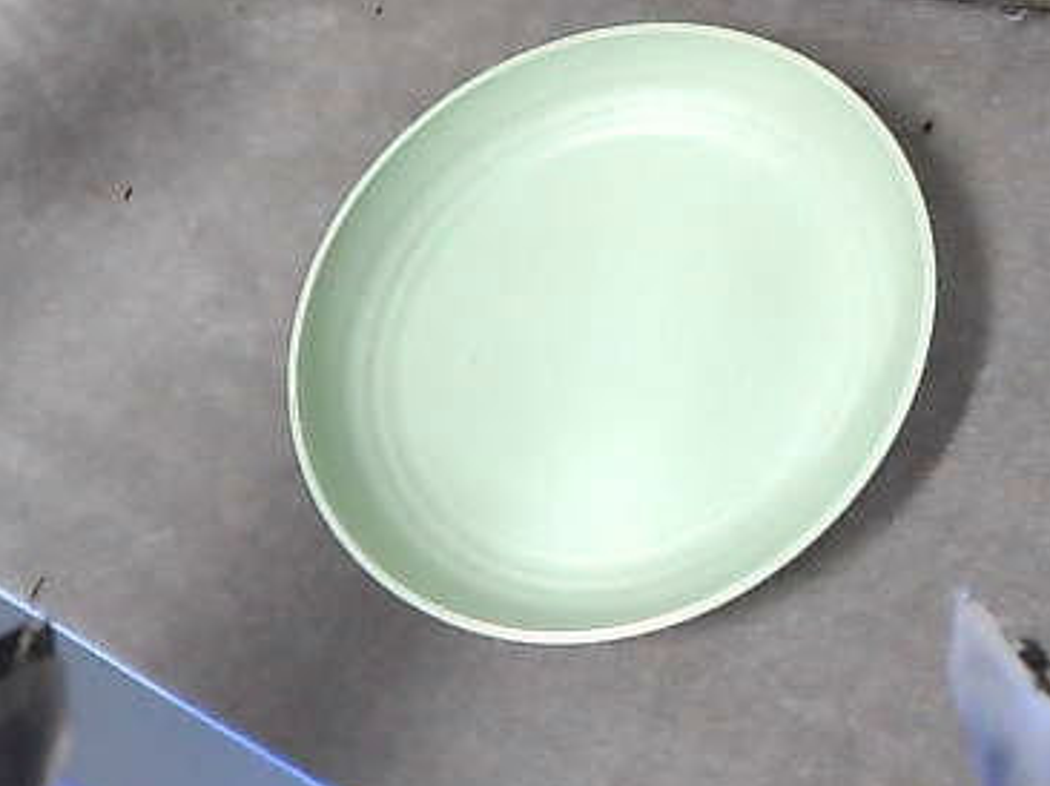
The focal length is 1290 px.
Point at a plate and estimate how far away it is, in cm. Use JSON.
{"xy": [615, 325], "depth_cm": 39.3}
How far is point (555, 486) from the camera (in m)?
0.380
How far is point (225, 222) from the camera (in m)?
0.475
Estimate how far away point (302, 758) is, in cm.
38.4
